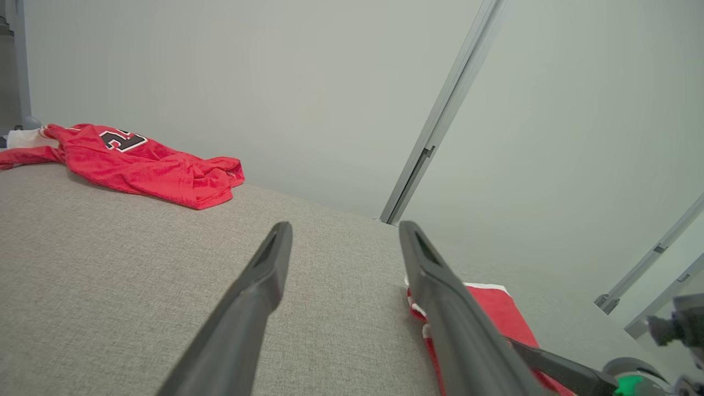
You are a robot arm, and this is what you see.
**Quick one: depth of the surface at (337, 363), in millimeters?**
222 millimeters

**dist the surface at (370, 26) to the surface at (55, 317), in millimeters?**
684 millimeters

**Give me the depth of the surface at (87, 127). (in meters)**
0.349 meters

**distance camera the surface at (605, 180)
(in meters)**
0.825 meters

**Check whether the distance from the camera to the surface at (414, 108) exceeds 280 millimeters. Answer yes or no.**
Yes

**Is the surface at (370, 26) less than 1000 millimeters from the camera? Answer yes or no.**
Yes

